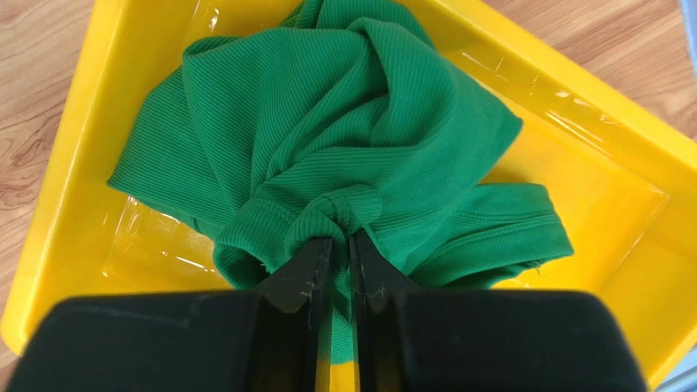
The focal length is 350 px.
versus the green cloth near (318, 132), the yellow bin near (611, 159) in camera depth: farther
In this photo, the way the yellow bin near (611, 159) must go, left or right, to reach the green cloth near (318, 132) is left.
